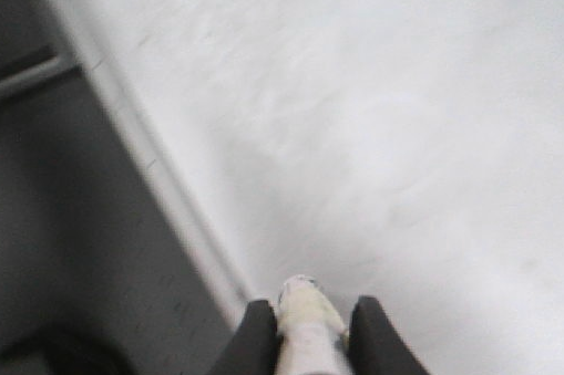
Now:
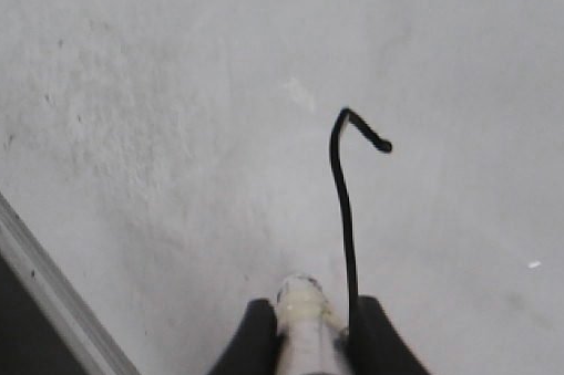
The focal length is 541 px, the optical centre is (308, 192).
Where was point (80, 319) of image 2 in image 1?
[186, 205]
